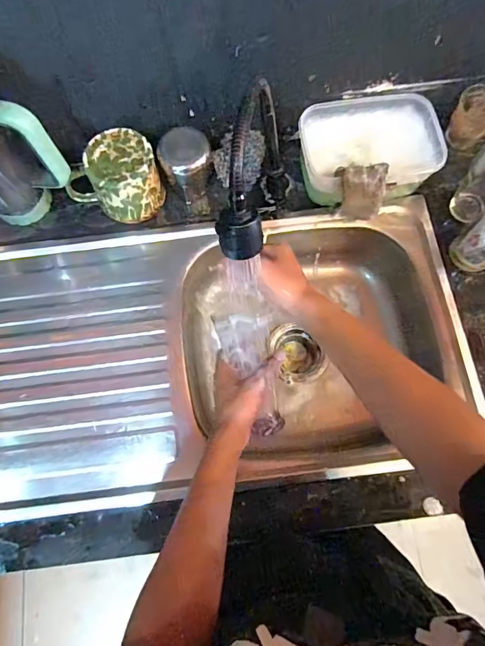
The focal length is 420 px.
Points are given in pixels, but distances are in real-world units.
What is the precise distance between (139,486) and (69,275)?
0.49 m

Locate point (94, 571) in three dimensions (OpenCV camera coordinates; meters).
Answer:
(-0.495, 0.829, 1.418)

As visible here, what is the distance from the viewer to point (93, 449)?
0.58 metres

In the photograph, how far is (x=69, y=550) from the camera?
542 millimetres

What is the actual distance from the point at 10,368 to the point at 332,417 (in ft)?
1.66

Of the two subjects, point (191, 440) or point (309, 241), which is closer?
point (191, 440)

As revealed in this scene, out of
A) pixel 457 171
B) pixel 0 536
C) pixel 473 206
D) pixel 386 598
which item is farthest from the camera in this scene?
pixel 457 171

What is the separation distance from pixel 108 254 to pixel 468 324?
0.61 metres

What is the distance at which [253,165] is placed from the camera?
2.180ft

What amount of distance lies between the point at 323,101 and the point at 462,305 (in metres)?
0.37

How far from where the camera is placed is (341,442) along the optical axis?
27.63 inches

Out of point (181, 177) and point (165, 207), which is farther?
point (165, 207)

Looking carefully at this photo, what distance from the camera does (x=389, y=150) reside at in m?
0.65

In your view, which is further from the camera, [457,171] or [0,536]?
[457,171]

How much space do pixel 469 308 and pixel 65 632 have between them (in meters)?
1.48

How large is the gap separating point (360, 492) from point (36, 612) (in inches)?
50.13

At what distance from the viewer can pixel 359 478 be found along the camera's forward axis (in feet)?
1.85

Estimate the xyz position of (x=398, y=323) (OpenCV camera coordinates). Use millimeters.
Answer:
(262, 0, 732)

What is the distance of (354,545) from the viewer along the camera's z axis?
515mm

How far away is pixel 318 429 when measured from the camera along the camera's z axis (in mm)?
706

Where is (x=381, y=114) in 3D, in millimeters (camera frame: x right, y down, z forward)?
(212, -322, 656)

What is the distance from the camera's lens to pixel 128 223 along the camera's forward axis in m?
0.67

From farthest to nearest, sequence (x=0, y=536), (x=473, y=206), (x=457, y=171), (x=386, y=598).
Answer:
1. (x=457, y=171)
2. (x=473, y=206)
3. (x=0, y=536)
4. (x=386, y=598)
